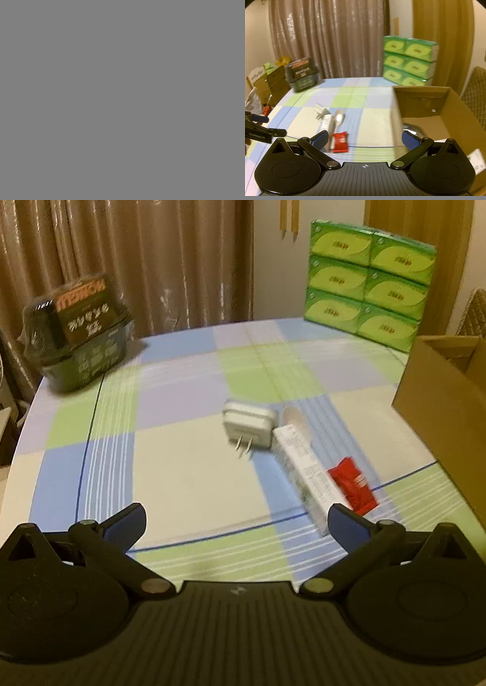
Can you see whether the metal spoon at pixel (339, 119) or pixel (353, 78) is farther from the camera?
Pixel (353, 78)
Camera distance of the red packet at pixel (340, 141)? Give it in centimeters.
31.1 cm
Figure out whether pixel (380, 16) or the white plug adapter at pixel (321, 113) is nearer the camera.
The white plug adapter at pixel (321, 113)
